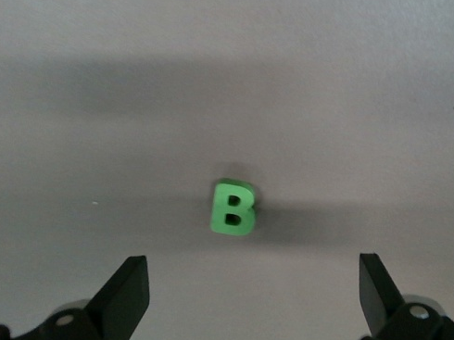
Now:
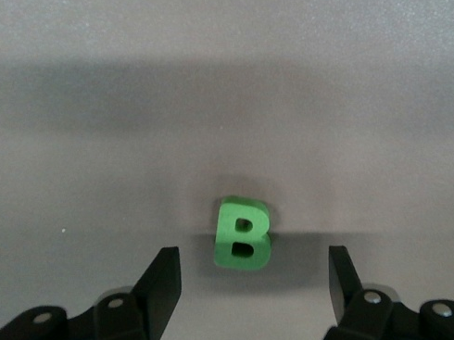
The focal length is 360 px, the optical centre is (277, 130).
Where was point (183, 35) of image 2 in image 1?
[190, 55]
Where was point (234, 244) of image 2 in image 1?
[226, 214]
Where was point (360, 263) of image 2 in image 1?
[325, 233]
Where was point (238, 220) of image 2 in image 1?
[230, 196]
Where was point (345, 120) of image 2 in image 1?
[312, 122]
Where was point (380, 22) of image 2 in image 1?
[339, 48]
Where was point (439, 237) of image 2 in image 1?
[386, 214]
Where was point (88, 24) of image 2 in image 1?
[118, 45]
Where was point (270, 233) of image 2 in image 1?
[255, 207]
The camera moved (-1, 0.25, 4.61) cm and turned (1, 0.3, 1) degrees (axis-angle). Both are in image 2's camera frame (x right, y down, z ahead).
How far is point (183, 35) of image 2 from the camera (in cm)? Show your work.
In image 1: (190, 55)
Lens distortion: small
Without the rotation = (190, 55) rotated by (-1, -0.3, -1) degrees = (187, 63)
Disparity in y = 63 - 35 = 28 px
Pixels from centre = 63 - 130 = -67 px
Depth = (focal length * move down - pixels from centre * move ahead) / disparity = (360 * 0.25 - (-67) * 4.61) / 28 = (90 - (-308.87)) / 28 = 398.87 / 28 = 14.2 cm
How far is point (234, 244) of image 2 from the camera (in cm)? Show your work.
In image 1: (226, 214)
Lens distortion: small
Without the rotation = (226, 214) rotated by (-1, -0.3, -1) degrees = (225, 222)
Disparity in y = 222 - 244 = -22 px
Pixels from centre = 222 - 130 = 92 px
Depth = (focal length * move down - pixels from centre * move ahead) / disparity = (360 * 0.25 - 92 * 4.61) / (-22) = (90 - 424.12) / (-22) = -334.12 / (-22) = 15.2 cm
